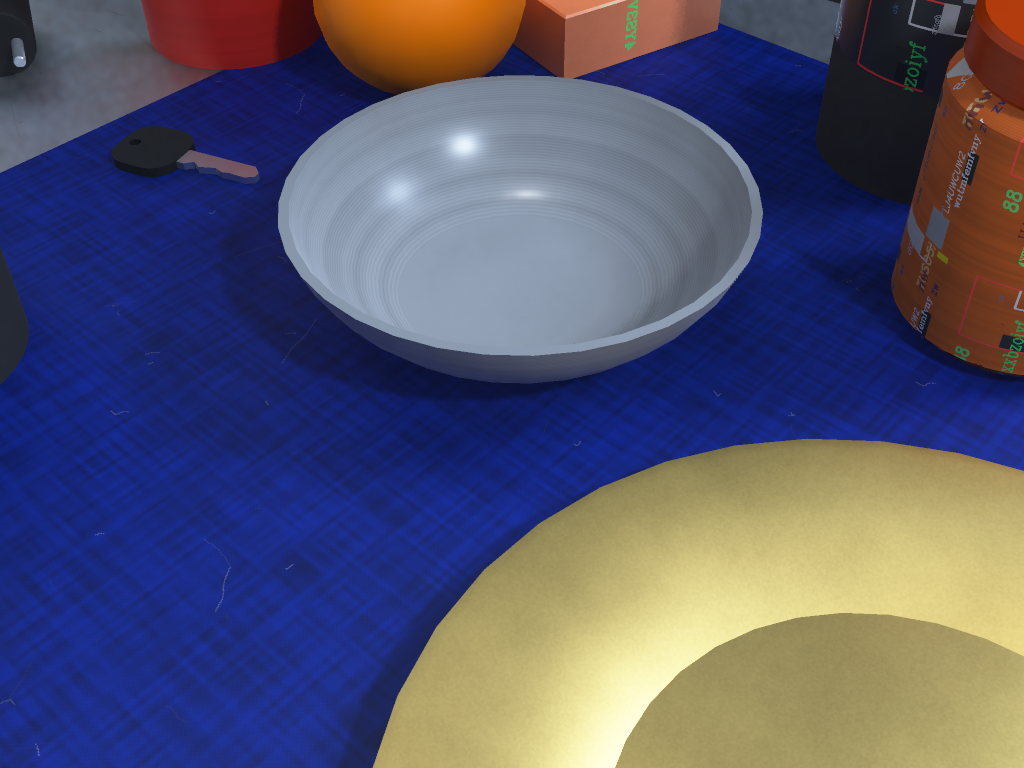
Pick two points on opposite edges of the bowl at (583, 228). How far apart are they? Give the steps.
True span: about 13.2 cm
Opposite edges: (278, 228), (760, 228)
Span in the image = 760 - 278 = 482 px
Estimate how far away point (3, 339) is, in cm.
33.7
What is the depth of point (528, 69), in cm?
46.8
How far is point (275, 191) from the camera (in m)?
0.41
